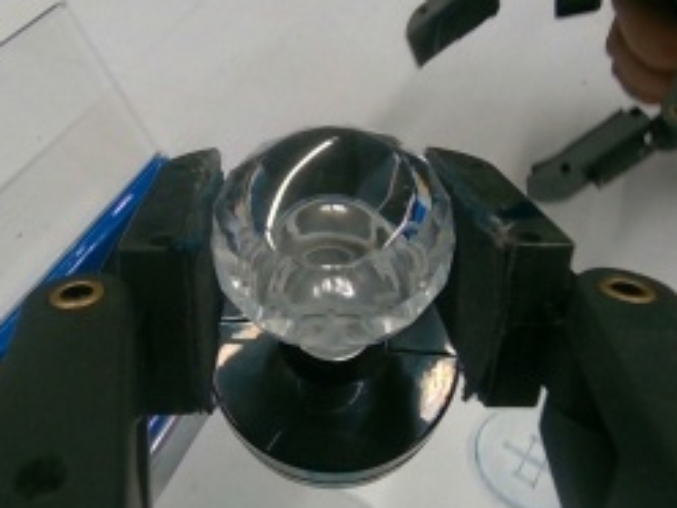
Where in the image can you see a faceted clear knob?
(334,238)

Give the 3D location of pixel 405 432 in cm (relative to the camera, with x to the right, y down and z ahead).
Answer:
(1.2, 3.2, 10.7)

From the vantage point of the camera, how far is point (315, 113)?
34.2 centimetres

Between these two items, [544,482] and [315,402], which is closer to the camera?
[315,402]

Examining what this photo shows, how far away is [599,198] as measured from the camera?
1.007 feet

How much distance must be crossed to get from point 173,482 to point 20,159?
5.91 inches

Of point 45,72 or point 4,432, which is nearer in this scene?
point 4,432

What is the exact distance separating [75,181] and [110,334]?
10.48 inches

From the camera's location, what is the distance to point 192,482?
0.700 ft

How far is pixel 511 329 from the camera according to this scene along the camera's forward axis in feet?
0.28

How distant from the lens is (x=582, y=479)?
74mm

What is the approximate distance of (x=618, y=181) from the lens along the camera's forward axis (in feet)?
1.03

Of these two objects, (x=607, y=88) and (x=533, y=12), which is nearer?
(x=607, y=88)

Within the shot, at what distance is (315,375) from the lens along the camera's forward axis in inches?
4.21

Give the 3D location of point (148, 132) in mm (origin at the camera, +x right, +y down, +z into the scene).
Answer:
(-108, -69, 329)

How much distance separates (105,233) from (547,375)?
0.732ft

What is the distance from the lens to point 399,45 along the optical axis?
15.17 inches

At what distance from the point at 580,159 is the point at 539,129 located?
0.14 m
